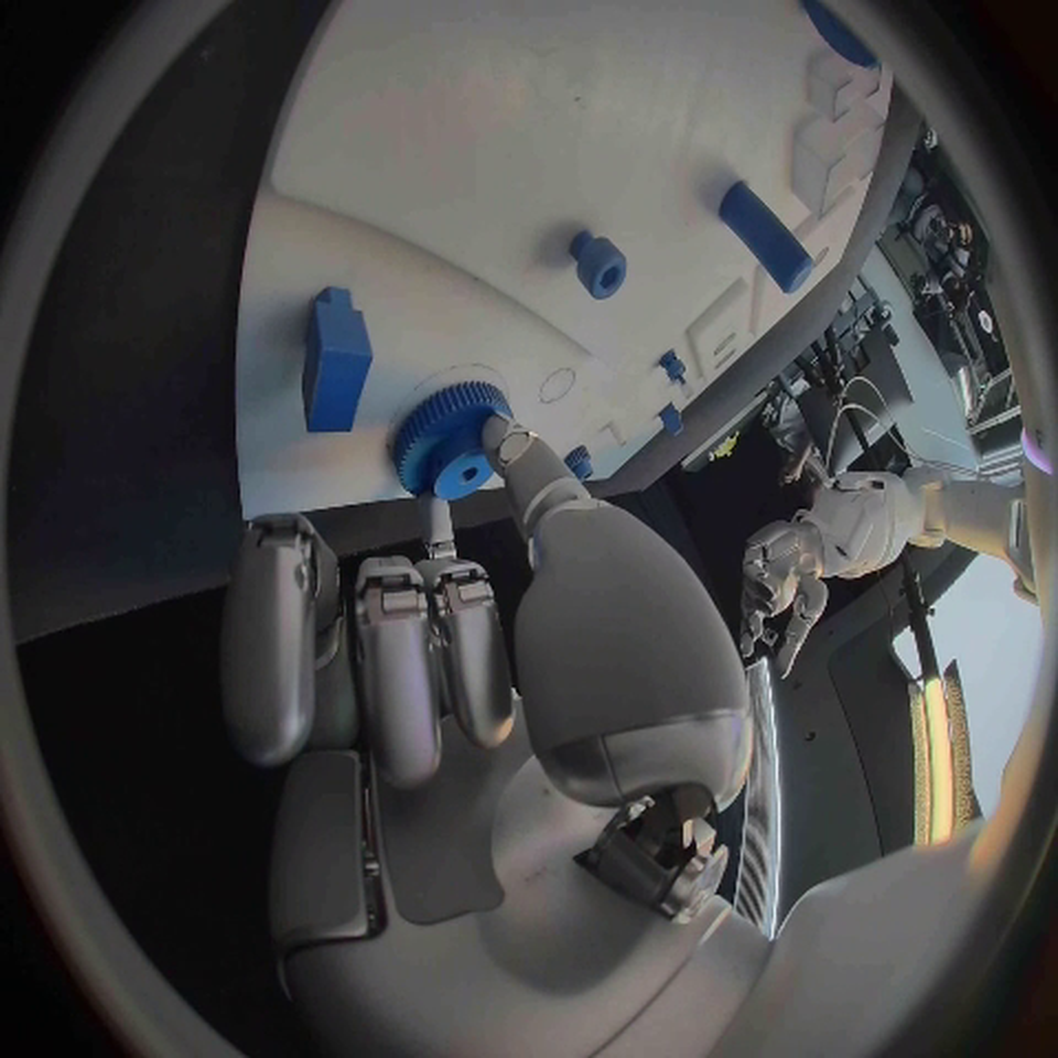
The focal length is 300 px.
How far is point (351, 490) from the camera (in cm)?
13.5
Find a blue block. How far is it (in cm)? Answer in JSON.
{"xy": [340, 353], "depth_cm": 5.3}
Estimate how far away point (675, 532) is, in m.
2.351
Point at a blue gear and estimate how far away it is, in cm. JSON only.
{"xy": [439, 450], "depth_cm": 12.5}
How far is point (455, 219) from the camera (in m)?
0.053
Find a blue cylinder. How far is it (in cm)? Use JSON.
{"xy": [600, 265], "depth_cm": 6.5}
